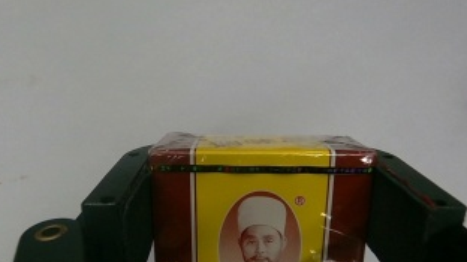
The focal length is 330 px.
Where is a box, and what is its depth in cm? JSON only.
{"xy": [262, 198], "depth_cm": 7.7}
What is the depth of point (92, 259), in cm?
6.6
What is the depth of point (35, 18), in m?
0.24
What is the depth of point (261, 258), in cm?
8.1
